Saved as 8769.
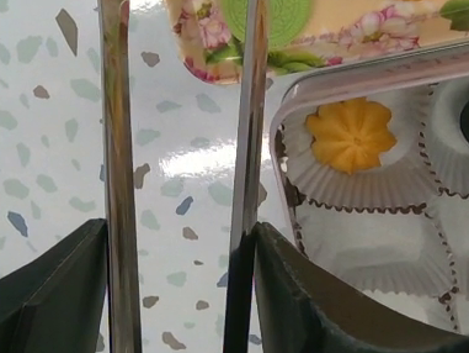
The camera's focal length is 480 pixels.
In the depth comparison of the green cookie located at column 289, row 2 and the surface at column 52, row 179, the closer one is the green cookie located at column 289, row 2.
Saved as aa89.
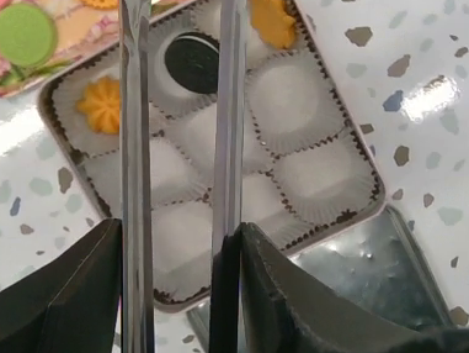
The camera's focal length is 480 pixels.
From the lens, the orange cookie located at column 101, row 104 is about 0.337 m away.
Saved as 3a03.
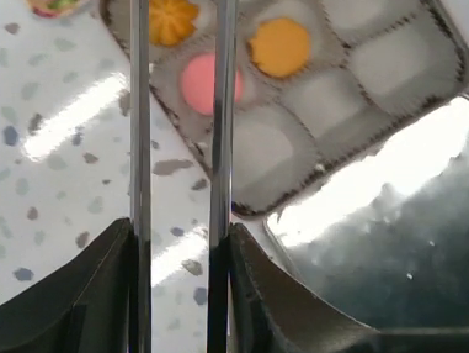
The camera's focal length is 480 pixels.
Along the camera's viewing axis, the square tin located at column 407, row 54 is 0.340 m out.
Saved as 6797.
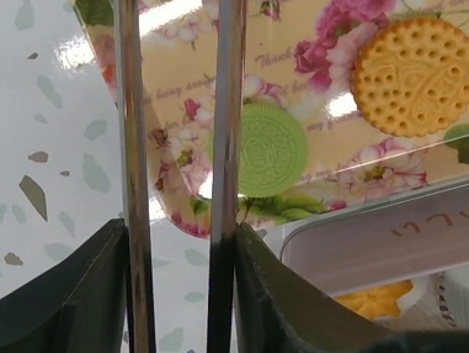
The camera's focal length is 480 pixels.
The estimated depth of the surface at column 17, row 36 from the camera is 0.216 m.
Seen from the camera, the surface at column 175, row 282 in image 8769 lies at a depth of 0.329 m.
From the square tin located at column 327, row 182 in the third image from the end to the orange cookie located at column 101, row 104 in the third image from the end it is 0.179 m.
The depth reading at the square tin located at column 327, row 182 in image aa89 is 0.372 m.
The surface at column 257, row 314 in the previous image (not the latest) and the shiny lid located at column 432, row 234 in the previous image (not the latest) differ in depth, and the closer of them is the surface at column 257, row 314 in the previous image (not the latest).
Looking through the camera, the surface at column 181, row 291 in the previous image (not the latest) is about 0.390 m away.
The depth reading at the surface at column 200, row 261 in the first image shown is 0.317 m.
